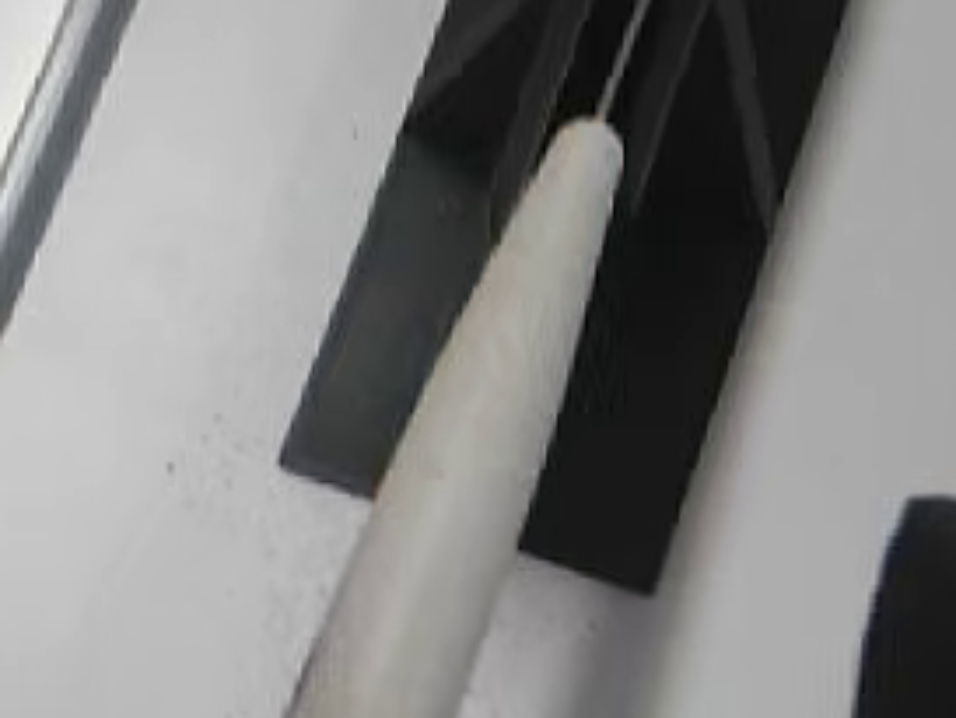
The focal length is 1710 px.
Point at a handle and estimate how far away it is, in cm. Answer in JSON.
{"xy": [407, 677], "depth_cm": 19.0}
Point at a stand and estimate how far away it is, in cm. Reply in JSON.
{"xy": [688, 43], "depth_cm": 22.4}
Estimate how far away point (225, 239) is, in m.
0.349
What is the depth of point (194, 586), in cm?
33.6
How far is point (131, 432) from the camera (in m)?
0.342
